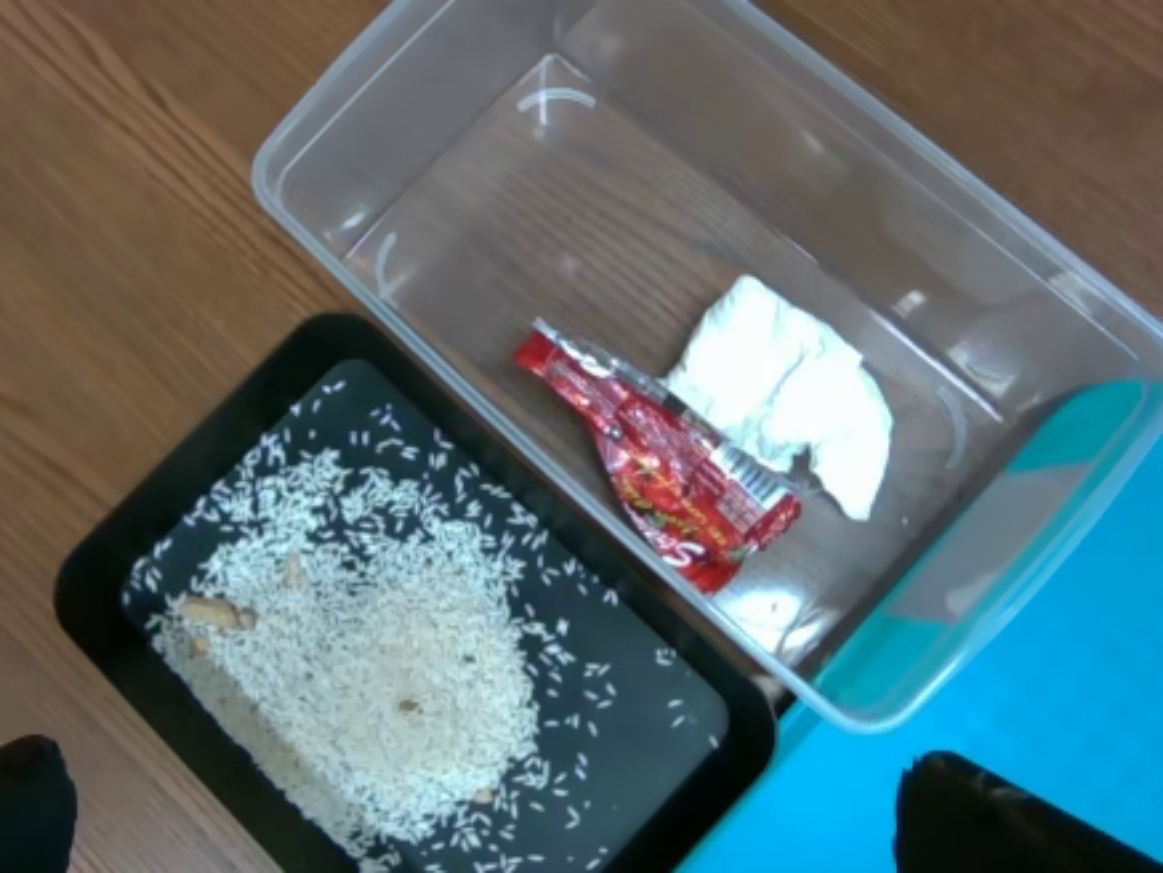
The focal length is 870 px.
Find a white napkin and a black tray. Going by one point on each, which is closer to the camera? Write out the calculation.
White napkin: pixel (783, 395), depth ≈ 36.9 cm
Black tray: pixel (142, 573), depth ≈ 41.1 cm
Comparison: 36.9 < 41.1
Answer: white napkin
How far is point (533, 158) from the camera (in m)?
0.433
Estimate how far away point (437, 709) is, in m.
0.393
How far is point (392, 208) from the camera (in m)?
0.430
